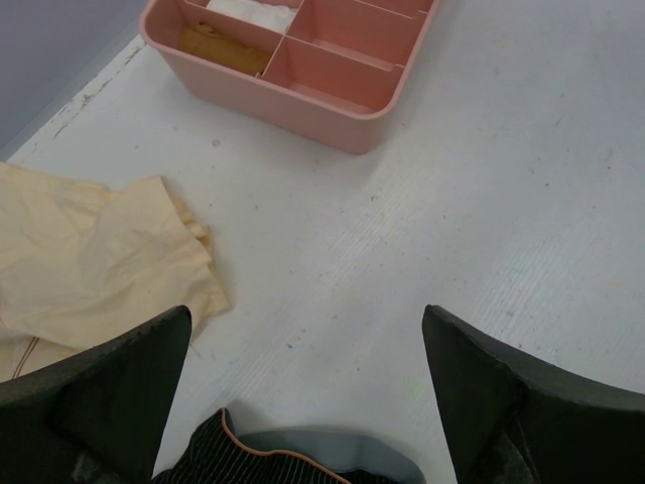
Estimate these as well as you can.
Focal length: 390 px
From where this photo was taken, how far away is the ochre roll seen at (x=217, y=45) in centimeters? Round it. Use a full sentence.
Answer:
The distance from the camera to the ochre roll seen at (x=217, y=45) is 38 cm.
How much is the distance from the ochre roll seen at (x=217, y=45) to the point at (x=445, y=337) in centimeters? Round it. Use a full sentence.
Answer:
The real-world distance between the ochre roll seen at (x=217, y=45) and the point at (x=445, y=337) is approximately 37 cm.
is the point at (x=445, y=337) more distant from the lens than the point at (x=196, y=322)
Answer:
No
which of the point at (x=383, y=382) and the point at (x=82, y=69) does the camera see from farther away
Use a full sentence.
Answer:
Comparing the point at (x=383, y=382) with the point at (x=82, y=69), the object at greater depth is the point at (x=82, y=69).
